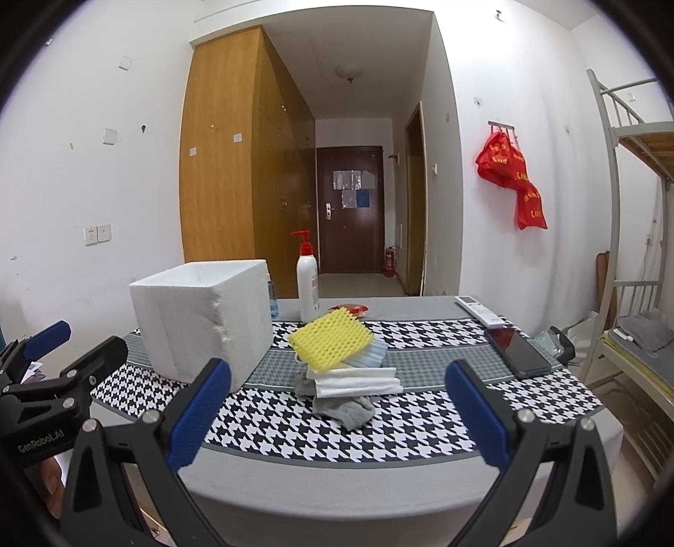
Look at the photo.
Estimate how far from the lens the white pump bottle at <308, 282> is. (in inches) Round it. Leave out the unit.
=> 21
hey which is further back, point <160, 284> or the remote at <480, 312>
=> remote at <480, 312>
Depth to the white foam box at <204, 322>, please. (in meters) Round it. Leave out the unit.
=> 0.29
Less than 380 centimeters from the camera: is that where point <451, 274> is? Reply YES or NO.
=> YES
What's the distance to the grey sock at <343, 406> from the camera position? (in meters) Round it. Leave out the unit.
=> 0.28
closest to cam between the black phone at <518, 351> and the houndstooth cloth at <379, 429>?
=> houndstooth cloth
